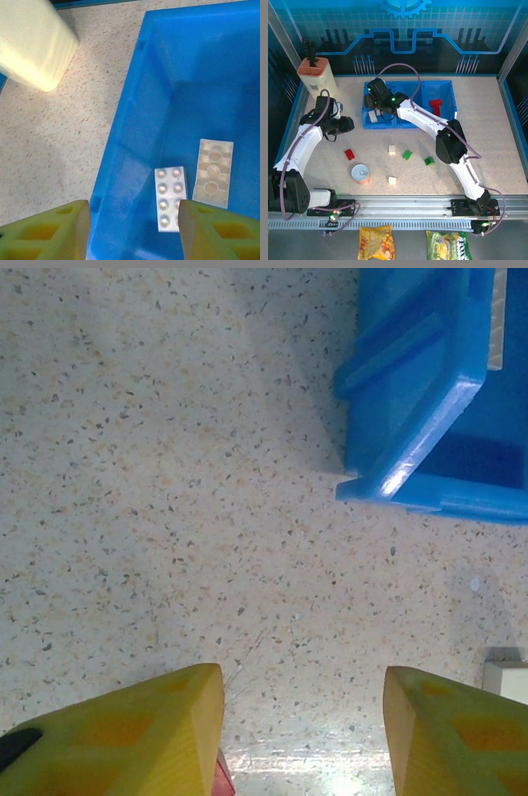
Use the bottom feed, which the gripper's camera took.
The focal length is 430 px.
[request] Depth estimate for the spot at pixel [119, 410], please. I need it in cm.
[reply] Roughly 21.1 cm.
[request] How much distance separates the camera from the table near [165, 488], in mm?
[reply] 217 mm or so.
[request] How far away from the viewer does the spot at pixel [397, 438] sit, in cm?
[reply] 15.8 cm from the camera.
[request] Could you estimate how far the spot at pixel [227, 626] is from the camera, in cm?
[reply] It's about 22.6 cm away.
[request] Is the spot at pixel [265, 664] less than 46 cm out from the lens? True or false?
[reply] True
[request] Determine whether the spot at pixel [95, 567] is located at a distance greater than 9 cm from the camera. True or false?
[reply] True
